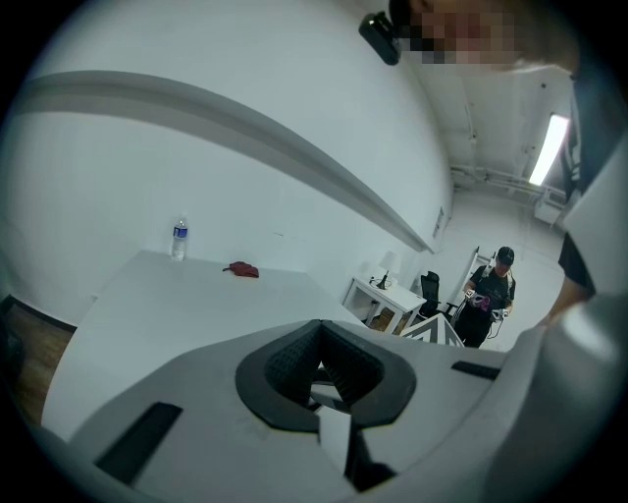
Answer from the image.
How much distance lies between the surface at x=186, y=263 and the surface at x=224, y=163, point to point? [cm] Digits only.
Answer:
45.9
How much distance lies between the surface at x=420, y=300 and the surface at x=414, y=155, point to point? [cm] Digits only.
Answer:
133.9
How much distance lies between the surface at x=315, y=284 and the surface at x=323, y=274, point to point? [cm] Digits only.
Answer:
21.8
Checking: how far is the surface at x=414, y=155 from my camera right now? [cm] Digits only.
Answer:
104.2
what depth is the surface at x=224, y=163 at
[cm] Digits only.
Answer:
51.8
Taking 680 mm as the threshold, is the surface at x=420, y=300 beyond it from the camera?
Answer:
yes
